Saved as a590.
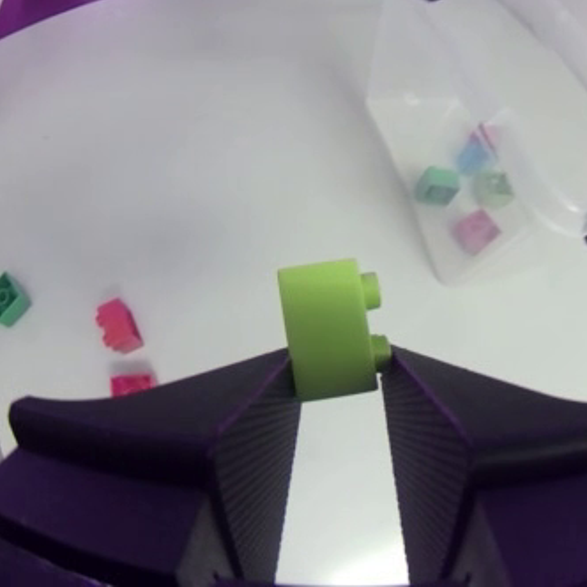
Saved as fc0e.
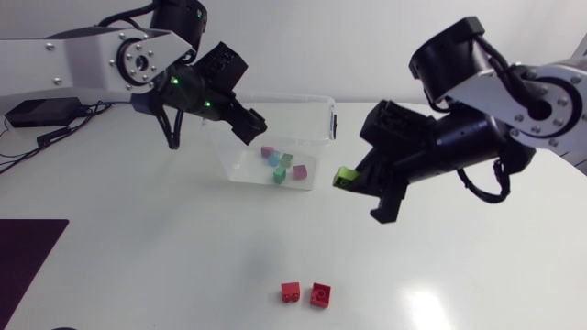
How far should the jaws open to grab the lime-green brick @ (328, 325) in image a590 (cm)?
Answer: Around 1.9 centimeters across.
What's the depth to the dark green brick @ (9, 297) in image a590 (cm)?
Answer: It's 23.9 centimeters away.
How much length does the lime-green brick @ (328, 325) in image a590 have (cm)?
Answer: My estimate is 3.3 centimeters.
